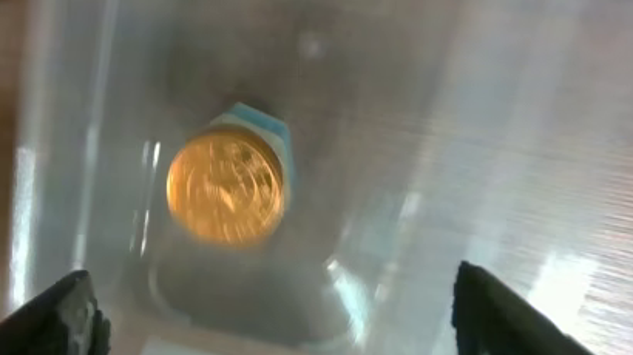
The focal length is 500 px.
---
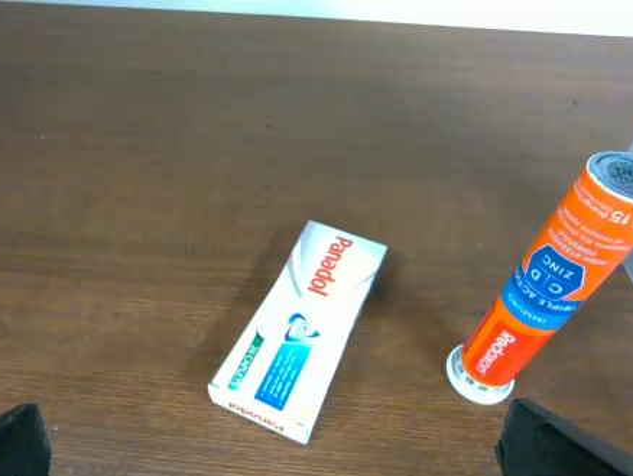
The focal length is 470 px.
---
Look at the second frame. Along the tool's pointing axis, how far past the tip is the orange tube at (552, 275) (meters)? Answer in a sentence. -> The remaining forward travel before the fingers are even with the orange tube at (552, 275) is 0.083 metres.
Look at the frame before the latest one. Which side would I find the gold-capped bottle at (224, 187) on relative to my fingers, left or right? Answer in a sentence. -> Measured against the claw, the gold-capped bottle at (224, 187) lies left.
